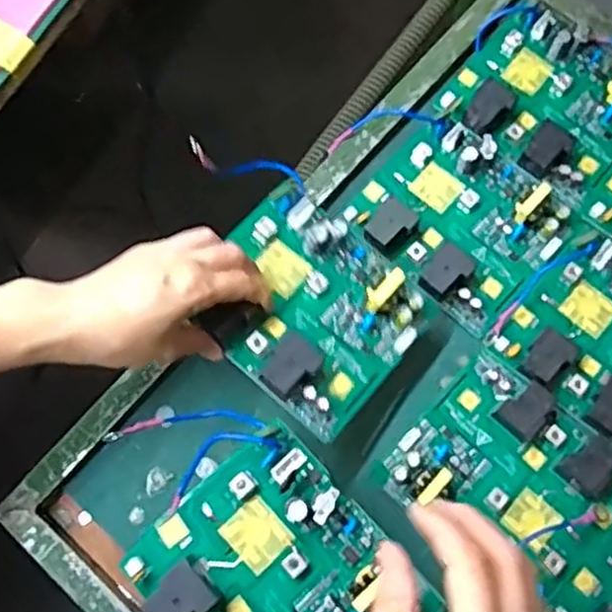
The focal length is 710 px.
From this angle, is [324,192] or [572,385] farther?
[324,192]

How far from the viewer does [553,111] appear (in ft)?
1.697

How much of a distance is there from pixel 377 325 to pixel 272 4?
1131mm

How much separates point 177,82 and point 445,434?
3.592ft

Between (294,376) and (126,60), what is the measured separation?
1.069 meters

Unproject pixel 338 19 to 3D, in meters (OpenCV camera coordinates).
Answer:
(0.063, -0.565, 1.408)

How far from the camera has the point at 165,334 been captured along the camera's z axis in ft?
1.246

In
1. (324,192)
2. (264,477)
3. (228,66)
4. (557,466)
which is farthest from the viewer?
(228,66)

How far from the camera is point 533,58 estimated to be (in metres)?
0.526

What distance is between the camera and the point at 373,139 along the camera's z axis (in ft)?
1.683

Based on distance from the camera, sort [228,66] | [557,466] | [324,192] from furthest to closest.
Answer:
[228,66] → [324,192] → [557,466]

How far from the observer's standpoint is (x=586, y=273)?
482 millimetres

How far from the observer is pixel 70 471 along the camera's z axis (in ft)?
1.517

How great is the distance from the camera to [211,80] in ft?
4.554

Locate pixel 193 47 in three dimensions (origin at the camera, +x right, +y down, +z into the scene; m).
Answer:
(-0.215, -0.495, 1.371)

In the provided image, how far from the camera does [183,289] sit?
1.242ft

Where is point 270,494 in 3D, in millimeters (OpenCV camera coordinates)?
(-19, 101, 383)

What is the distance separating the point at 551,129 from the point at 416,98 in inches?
3.88

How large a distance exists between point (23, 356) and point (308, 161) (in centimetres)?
25.8

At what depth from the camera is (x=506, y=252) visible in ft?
1.607

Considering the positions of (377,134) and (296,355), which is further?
(377,134)

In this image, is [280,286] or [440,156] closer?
[280,286]

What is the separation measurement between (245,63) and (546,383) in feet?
3.665
